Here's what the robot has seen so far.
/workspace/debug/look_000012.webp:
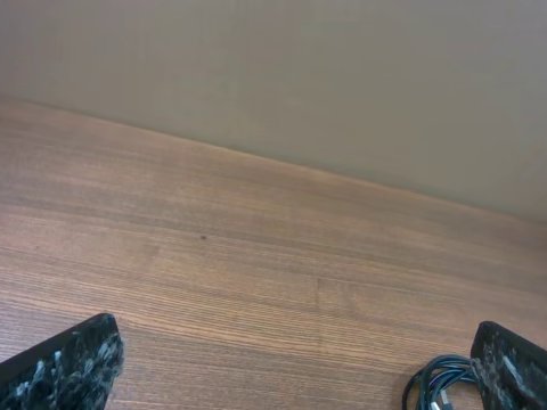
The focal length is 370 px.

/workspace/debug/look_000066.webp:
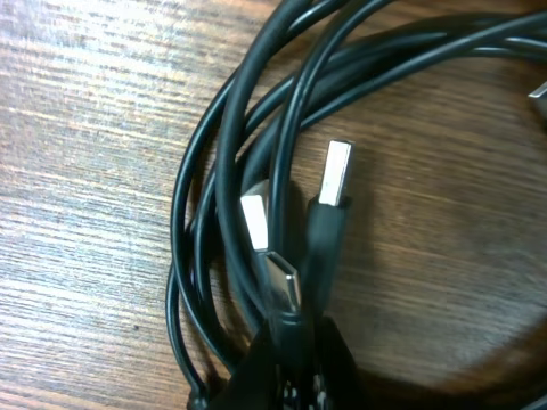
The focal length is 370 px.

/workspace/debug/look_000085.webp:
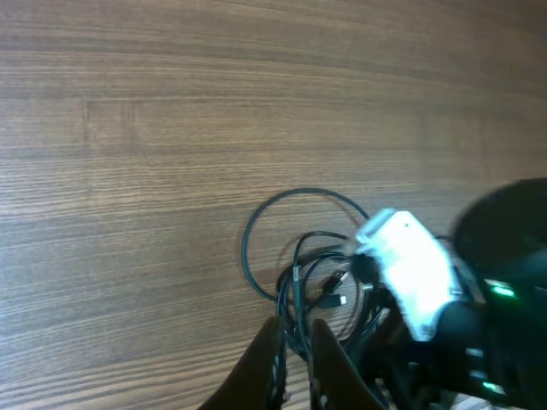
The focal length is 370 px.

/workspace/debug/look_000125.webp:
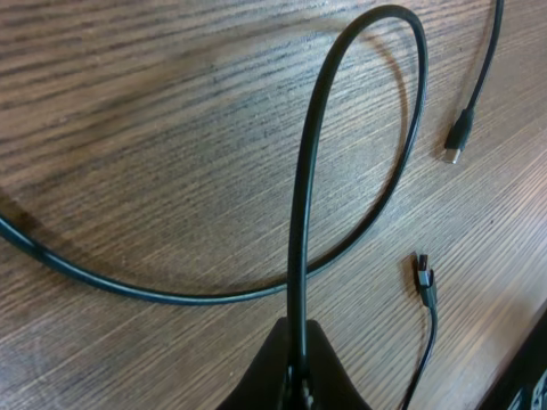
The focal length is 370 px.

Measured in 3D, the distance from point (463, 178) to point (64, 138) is 19.6 centimeters.
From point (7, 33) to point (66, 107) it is 1.7 centimeters.
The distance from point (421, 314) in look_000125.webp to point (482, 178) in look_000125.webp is 9.3 centimeters.
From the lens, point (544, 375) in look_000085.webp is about 16.3 centimeters away.
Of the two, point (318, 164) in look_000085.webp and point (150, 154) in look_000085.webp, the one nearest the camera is point (150, 154) in look_000085.webp.
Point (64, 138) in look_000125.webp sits 8.8 centimeters from the camera.
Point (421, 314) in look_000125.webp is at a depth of 21.4 centimeters.
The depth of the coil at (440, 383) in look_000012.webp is 28.6 centimeters.
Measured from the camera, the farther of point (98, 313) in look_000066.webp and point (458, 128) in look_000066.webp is point (98, 313) in look_000066.webp.
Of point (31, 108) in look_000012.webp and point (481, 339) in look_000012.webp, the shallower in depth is point (481, 339) in look_000012.webp.
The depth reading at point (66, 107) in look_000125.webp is 8.7 centimeters.
